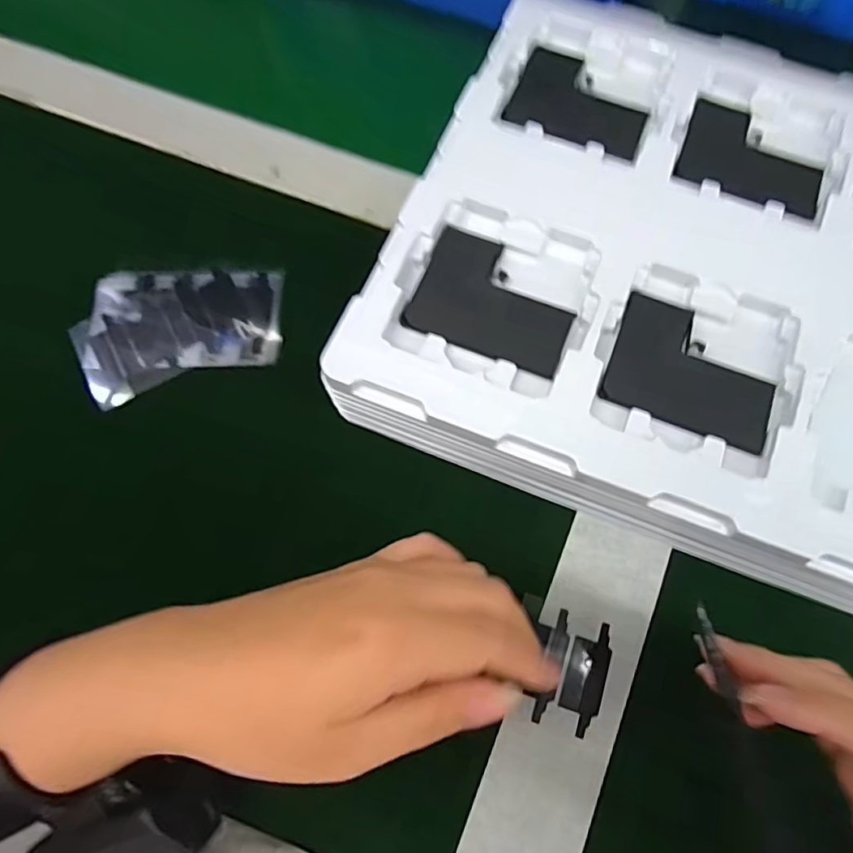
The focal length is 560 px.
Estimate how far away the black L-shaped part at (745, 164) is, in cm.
31.0
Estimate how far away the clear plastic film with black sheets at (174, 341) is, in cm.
31.1
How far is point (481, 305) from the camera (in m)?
0.27
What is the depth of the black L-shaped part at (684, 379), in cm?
26.5
